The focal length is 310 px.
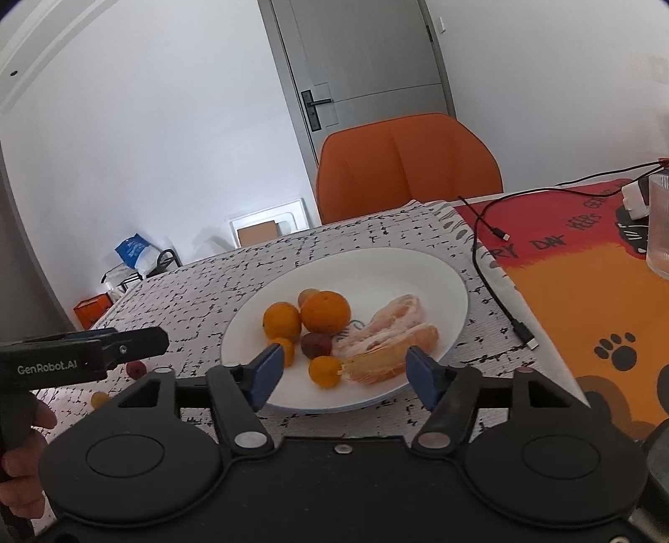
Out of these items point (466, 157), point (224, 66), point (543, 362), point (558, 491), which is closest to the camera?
point (558, 491)

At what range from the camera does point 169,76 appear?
1.373m

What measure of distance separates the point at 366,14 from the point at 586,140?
4.439 feet

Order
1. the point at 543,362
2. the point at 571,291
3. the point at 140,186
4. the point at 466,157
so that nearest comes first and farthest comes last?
the point at 543,362 → the point at 571,291 → the point at 466,157 → the point at 140,186

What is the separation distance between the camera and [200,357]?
0.300 m

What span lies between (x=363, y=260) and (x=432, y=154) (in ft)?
1.871

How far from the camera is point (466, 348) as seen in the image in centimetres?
22.4

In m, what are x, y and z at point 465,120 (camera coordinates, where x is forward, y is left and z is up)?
(1.411, -0.644, 0.819)

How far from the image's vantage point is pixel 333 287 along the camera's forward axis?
32.4cm

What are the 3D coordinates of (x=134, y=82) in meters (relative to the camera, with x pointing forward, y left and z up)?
(1.356, 1.331, 1.228)

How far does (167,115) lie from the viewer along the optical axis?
1493 millimetres

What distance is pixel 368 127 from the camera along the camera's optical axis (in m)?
0.776

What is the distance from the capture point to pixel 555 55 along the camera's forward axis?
1.820 ft

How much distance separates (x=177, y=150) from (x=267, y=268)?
1647 mm

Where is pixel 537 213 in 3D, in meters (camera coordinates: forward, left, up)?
(0.409, -0.300, 0.097)

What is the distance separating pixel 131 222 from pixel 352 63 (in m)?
1.770

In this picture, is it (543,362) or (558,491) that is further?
(543,362)

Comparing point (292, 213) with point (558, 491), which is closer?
point (558, 491)

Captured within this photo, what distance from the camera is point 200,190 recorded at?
173.0cm

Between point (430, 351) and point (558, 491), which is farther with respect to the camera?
point (430, 351)

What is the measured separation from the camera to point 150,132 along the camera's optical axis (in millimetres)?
1531

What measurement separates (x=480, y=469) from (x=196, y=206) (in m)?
2.029

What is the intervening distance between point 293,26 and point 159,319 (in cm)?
167.1
